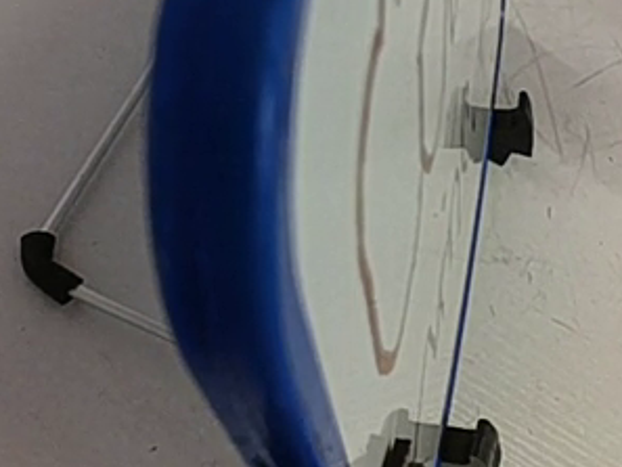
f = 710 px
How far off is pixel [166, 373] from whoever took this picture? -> ~224 mm.
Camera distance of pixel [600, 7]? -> ~456 mm.
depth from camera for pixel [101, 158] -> ~253 mm.
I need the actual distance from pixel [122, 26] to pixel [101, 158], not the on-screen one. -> ~69 mm.
